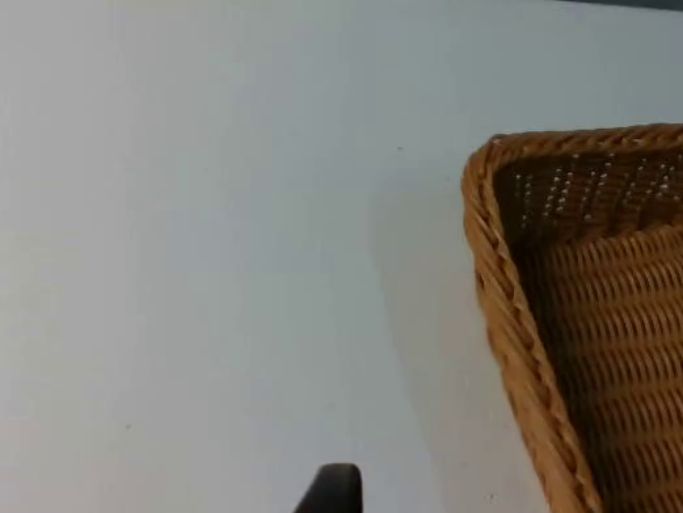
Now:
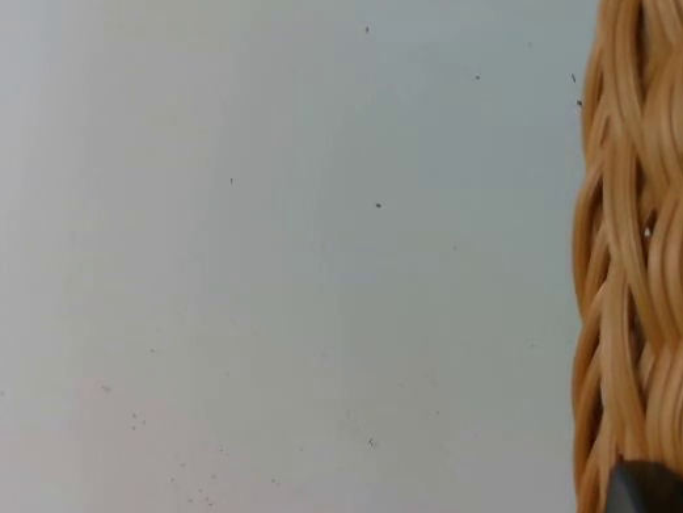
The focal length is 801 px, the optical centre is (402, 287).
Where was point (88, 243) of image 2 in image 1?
[301, 321]
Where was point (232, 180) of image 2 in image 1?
[381, 273]
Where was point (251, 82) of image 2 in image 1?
[380, 214]
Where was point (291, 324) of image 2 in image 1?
[438, 358]
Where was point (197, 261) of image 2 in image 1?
[369, 325]
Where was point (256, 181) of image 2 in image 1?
[395, 272]
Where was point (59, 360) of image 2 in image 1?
[297, 395]
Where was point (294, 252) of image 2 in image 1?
[429, 312]
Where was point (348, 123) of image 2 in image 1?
[444, 230]
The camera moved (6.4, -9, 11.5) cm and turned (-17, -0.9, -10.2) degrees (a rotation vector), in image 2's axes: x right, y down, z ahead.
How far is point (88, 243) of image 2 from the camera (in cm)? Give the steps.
Match in image 1: (301, 321)
Lens distortion: small
Without the rotation = (301, 321) rotated by (17, 0.9, 10.2) degrees = (328, 62)
Shift in x = 328 - 88 = 240 px
Pixels from centre = 328 - 402 = -74 px
Depth = (focal length * move right - pixels from centre * move ahead) / shift = (801 * 6.4 - (-74) * 11.5) / 240 = (5126.4 - (-851)) / 240 = 5977.4 / 240 = 24.9 cm
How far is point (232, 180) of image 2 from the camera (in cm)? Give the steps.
Match in image 1: (381, 273)
Lens distortion: small
Without the rotation = (381, 273) rotated by (17, 0.9, 10.2) degrees = (418, 25)
Shift in x = 418 - 232 = 186 px
Pixels from centre = 418 - 402 = 16 px
Depth = (focal length * move right - pixels from centre * move ahead) / shift = (801 * 6.4 - 16 * 11.5) / 186 = (5126.4 - 184) / 186 = 4942.4 / 186 = 26.6 cm
